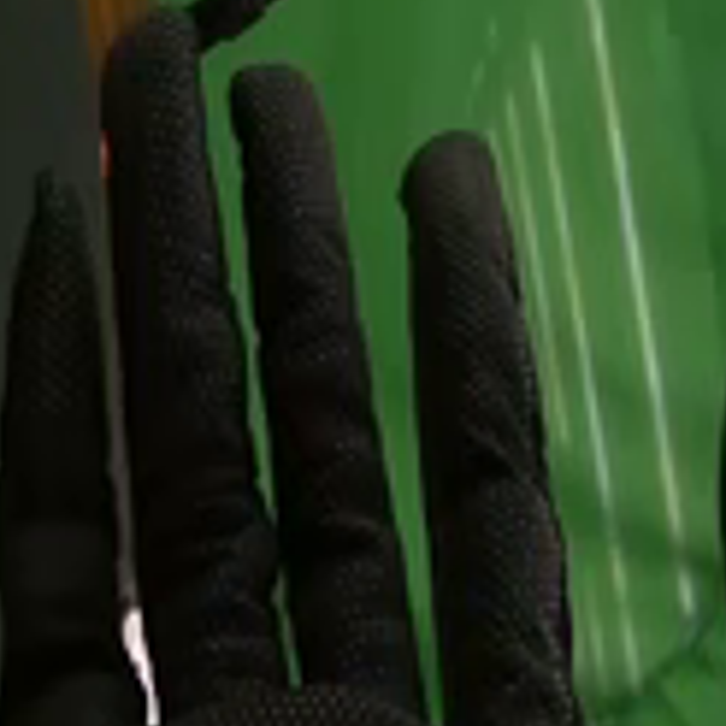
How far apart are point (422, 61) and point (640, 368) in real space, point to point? 1.7 ft.
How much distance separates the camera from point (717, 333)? 4.3 ft.
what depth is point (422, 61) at 4.3 ft.
